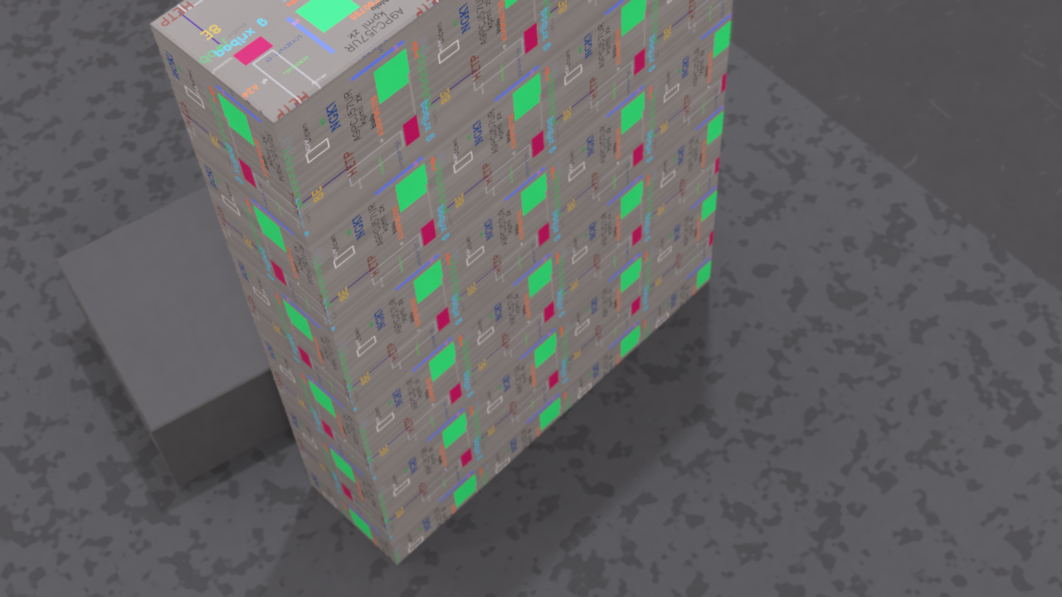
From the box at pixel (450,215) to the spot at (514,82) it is 5.1 centimetres.
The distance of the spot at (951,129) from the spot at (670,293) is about 99.5 centimetres.
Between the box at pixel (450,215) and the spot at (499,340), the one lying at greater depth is the spot at (499,340).
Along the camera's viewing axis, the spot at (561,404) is 69.1 centimetres out.
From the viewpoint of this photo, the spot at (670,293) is 71.0 centimetres away.
